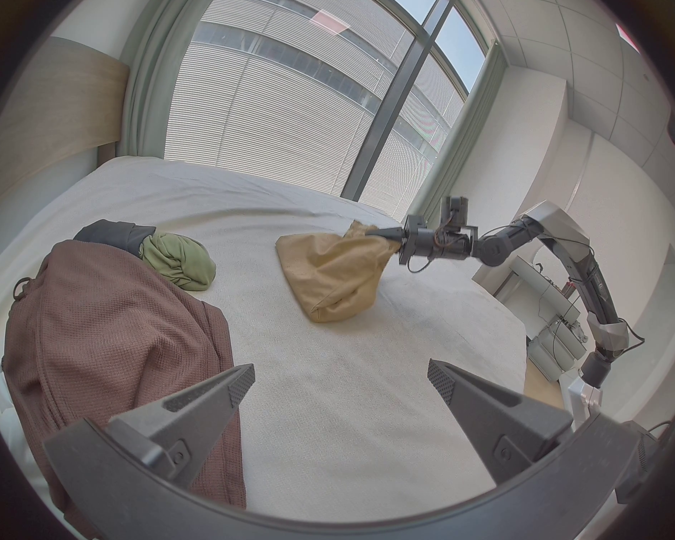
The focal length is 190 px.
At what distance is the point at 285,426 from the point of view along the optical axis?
5.88 inches

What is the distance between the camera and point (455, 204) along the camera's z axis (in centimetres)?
32.7

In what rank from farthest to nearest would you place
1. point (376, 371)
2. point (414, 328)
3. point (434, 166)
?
1. point (434, 166)
2. point (414, 328)
3. point (376, 371)

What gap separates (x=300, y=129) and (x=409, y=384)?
142.3 centimetres

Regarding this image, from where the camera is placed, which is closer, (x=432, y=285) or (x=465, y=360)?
(x=465, y=360)

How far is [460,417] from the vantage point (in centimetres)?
5.7

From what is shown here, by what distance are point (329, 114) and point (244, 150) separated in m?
0.636

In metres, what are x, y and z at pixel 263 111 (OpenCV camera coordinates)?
(-0.446, -0.960, 0.865)

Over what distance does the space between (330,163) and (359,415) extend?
1515 millimetres

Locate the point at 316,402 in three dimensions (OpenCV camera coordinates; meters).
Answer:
(-0.024, 0.151, 0.183)

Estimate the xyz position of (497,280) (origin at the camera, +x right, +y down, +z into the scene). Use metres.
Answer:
(2.091, 0.129, 1.958)

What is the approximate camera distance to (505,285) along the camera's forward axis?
1.799 meters

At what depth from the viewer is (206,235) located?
0.335 m

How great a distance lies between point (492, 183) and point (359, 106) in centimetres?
151.3

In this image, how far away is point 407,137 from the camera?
136.0 centimetres

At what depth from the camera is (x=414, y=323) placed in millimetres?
387

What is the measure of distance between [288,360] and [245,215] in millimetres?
410

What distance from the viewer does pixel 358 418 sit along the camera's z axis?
0.597 ft

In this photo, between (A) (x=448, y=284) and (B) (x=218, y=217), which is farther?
(A) (x=448, y=284)

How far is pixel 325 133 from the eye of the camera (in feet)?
3.760

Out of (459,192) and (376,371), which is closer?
(376,371)

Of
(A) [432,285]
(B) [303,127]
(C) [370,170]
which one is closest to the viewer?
(A) [432,285]

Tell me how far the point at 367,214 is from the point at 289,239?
898mm
